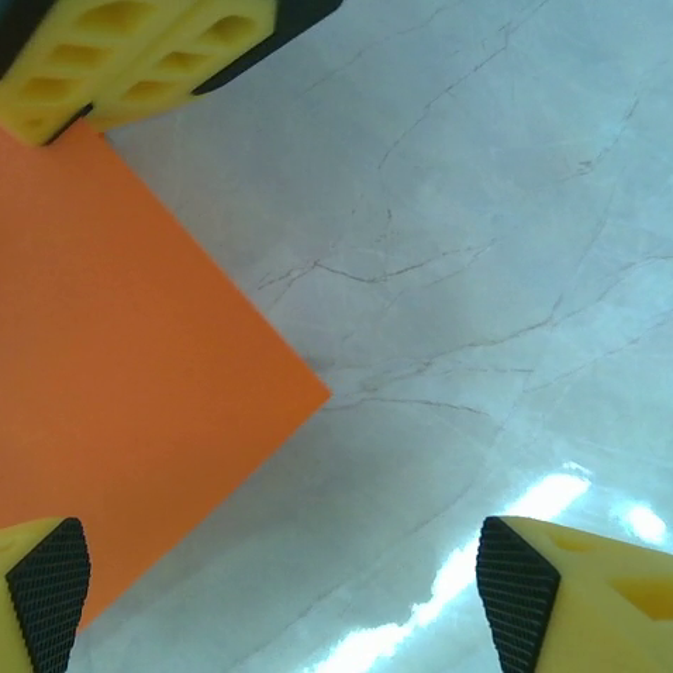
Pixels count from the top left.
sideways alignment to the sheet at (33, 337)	56 millimeters left
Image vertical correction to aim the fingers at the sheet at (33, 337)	up
